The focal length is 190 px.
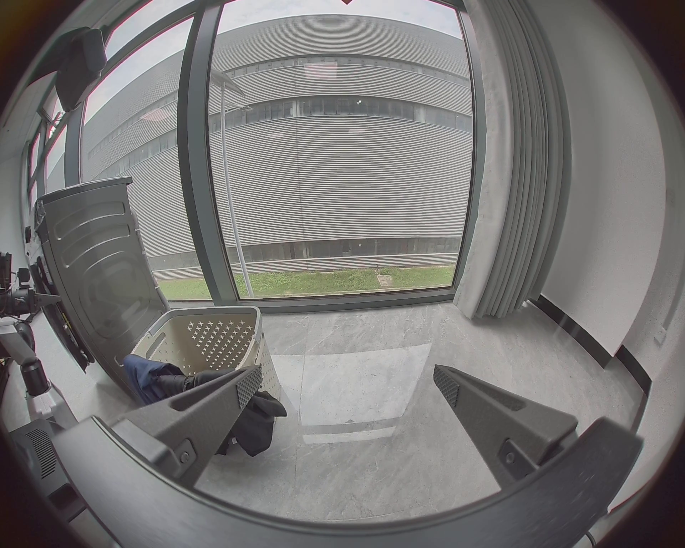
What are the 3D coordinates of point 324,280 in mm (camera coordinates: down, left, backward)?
(38, 106, -1082)

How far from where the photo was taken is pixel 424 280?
1.15m

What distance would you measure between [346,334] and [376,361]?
0.703 ft

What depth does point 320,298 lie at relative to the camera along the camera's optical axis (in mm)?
1104

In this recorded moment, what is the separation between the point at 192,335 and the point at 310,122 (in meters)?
1.02

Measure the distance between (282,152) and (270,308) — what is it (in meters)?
0.84

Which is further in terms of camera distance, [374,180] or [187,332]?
[374,180]

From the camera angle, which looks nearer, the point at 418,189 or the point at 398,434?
the point at 398,434

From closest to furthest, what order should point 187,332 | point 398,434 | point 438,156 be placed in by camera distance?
point 398,434, point 187,332, point 438,156

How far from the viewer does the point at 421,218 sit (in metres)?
0.96

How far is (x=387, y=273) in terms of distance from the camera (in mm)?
1097

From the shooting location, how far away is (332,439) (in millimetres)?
455

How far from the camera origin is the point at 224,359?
59.5cm

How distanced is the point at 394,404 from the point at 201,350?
73.0 centimetres

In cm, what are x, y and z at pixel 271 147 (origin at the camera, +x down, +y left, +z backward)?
(-60.1, 34.1, -74.6)

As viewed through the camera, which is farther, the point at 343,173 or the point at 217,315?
the point at 343,173

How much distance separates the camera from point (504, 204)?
0.63 meters

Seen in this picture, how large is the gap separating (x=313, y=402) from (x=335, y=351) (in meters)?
0.26

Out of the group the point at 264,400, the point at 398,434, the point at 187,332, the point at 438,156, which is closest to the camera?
the point at 264,400

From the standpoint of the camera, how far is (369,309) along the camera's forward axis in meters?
1.08

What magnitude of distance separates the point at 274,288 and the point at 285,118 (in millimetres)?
914

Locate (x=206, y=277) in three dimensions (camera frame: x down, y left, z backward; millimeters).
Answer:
(21, 709, -829)

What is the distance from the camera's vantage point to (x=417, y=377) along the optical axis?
649 mm
